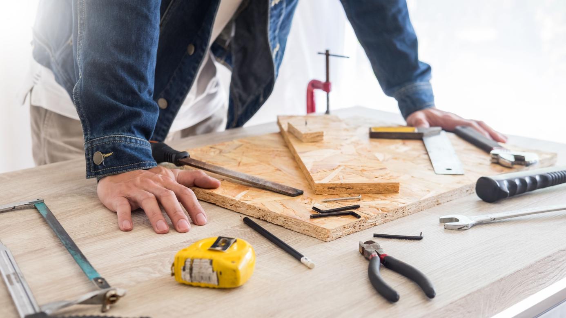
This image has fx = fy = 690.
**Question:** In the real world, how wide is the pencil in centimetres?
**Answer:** That'd be about 0.7 cm.

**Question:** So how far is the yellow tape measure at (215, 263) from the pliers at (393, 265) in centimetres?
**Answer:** Best guess: 17.7 cm.

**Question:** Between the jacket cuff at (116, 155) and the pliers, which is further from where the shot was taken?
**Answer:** Probably the jacket cuff.

